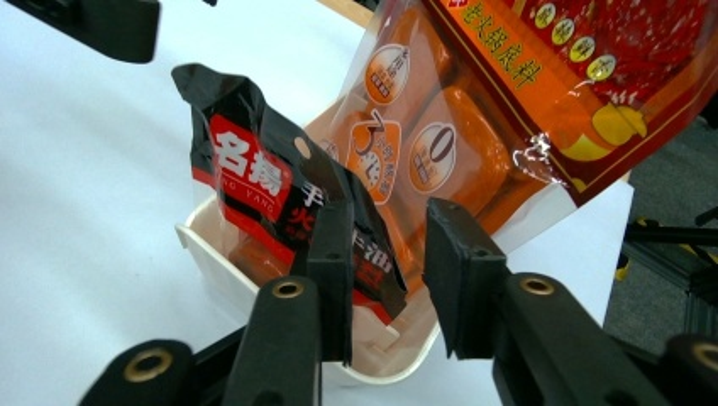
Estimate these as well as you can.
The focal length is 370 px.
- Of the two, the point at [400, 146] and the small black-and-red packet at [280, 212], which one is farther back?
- I think the point at [400, 146].
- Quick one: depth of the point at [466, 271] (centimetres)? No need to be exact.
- The camera is 8 cm from the point at [466, 271].
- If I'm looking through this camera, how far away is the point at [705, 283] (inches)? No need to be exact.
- About 49 in.
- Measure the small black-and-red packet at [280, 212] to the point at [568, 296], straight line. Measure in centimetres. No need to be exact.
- Straight line: 10 cm.
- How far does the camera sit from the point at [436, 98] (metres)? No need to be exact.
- 0.18 m or so.
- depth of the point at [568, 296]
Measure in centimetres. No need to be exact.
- It's roughly 7 cm from the lens.
